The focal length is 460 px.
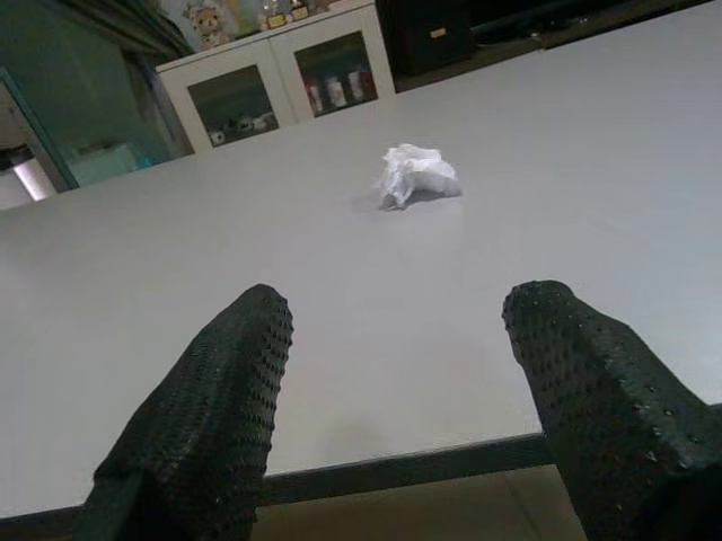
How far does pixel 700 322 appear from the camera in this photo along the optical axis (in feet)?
0.56

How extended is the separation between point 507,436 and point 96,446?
0.576ft

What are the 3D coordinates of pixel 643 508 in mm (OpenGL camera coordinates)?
(36, -31, -59)

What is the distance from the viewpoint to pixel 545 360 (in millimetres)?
86

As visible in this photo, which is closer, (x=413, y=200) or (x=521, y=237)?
(x=521, y=237)

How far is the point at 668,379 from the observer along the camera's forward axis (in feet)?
0.21

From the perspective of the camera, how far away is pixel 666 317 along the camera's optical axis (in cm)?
17.7

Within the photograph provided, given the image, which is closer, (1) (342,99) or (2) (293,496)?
(2) (293,496)

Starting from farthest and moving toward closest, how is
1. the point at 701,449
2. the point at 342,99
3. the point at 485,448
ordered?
the point at 342,99, the point at 485,448, the point at 701,449

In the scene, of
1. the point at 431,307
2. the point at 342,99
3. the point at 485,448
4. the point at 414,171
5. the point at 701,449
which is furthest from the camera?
the point at 342,99

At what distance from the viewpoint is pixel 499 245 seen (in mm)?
252

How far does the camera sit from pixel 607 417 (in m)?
0.07

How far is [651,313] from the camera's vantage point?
0.18 meters

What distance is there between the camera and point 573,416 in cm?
7.5

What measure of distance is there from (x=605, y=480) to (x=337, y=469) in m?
0.11

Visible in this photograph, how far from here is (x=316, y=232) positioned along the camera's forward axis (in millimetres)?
336

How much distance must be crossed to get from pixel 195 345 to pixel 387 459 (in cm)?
10.4

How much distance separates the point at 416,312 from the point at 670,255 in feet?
0.39

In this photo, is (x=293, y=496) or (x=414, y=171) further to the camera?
(x=414, y=171)

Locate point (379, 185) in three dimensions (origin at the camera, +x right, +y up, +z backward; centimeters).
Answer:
(1.1, 6.2, -34.0)

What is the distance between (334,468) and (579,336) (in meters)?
0.11

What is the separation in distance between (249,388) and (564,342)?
2.11 inches

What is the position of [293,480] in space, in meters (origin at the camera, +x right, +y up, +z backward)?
(-0.025, -0.076, -0.163)
